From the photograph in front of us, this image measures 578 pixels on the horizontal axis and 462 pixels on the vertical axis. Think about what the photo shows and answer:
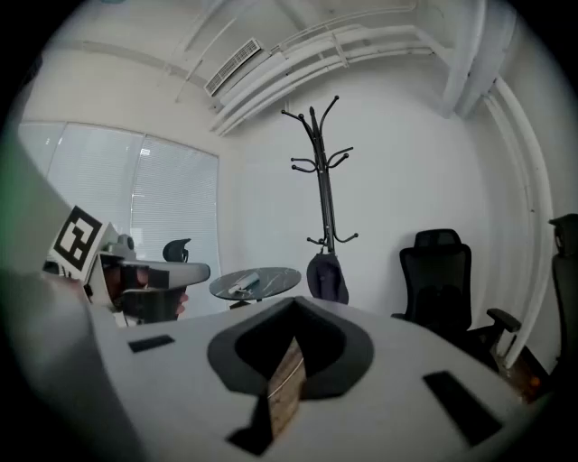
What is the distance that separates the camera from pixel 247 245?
1789 millimetres

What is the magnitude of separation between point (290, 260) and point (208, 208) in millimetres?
1323

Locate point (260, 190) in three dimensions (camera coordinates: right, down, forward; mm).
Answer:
(-398, -489, 1678)

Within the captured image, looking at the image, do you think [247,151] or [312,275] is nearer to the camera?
[312,275]

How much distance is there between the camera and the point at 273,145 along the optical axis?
5.227ft

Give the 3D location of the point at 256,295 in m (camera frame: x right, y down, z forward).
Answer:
(-0.222, 0.423, 0.803)

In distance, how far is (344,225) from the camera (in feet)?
3.706

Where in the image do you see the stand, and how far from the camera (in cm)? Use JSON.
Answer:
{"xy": [324, 172], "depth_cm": 56.1}

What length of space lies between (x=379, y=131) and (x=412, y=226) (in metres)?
0.865

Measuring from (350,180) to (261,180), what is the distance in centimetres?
109.7

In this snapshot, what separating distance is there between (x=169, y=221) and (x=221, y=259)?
846 mm

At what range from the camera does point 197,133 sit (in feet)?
5.114

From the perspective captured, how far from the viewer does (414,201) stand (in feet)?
2.694

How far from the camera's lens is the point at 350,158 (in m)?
1.085

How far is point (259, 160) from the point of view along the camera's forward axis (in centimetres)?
171.2

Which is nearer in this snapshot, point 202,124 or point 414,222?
point 414,222

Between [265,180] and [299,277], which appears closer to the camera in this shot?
[299,277]

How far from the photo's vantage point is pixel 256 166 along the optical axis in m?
1.738
